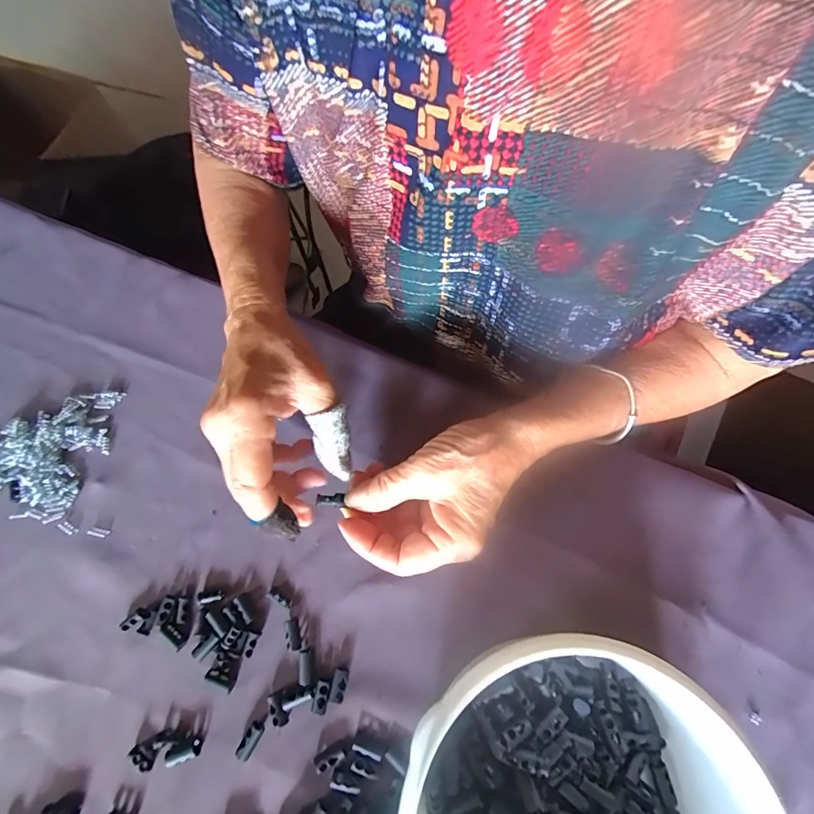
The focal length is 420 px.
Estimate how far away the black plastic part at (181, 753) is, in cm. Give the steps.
Opposite edges: (163, 760), (204, 739)
Actual size ~ 2.7 cm
Size in the image = sqrt((204 - 163)**2 + (760 - 739)**2) = 46 px
Distance = focal length * actual size / size in the image = 420 * 2.7 / 46 = 24.7 cm
